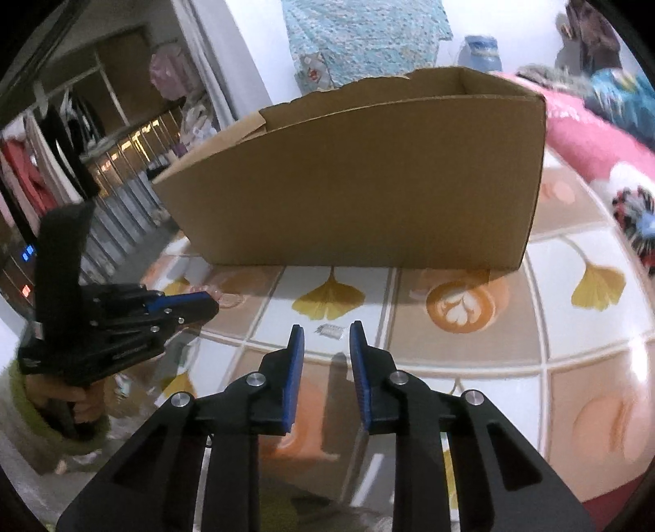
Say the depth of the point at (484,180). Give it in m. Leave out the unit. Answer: 0.10
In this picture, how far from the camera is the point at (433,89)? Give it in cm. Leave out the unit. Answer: 22
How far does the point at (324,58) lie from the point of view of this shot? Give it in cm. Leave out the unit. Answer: 150
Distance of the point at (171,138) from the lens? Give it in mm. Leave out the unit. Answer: 2082
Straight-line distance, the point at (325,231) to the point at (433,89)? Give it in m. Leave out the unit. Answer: 0.24
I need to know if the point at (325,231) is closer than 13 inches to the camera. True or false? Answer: true
